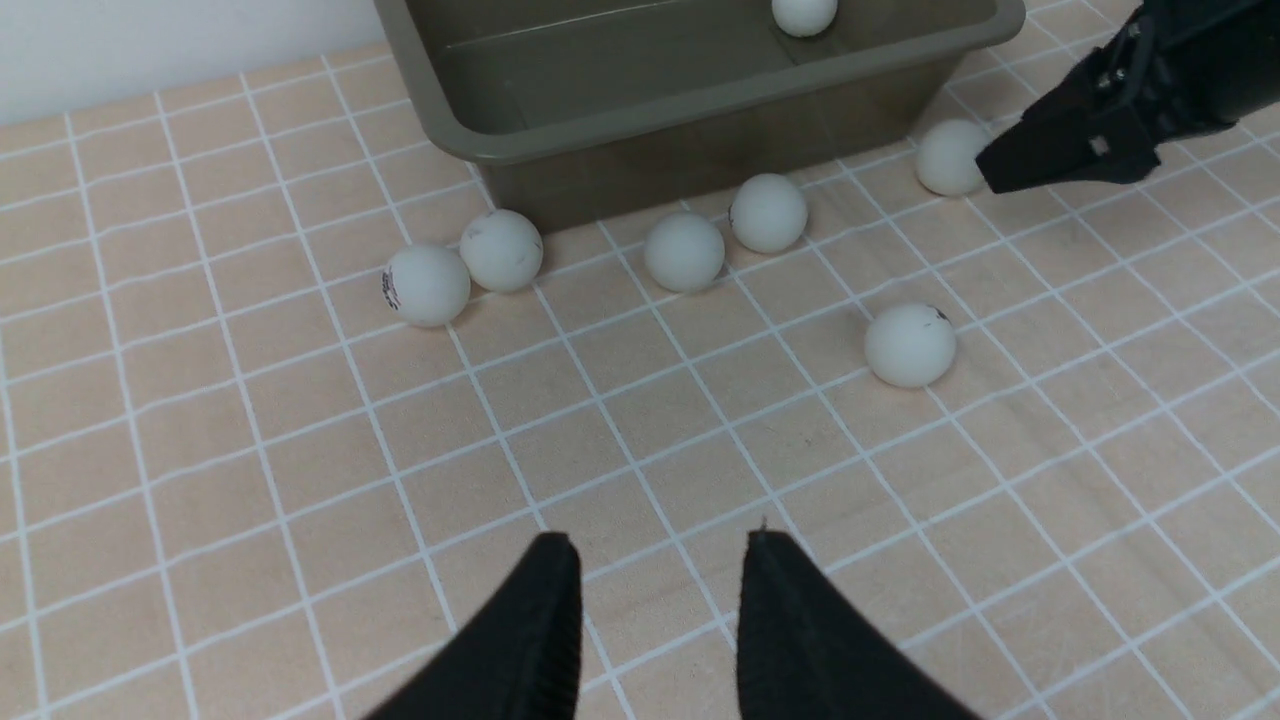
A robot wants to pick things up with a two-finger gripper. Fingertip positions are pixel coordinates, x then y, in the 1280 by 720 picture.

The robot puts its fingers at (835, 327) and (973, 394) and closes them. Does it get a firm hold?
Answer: Yes

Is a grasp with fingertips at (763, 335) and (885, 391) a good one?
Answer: No

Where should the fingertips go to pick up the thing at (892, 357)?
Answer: [[839, 336], [964, 390]]

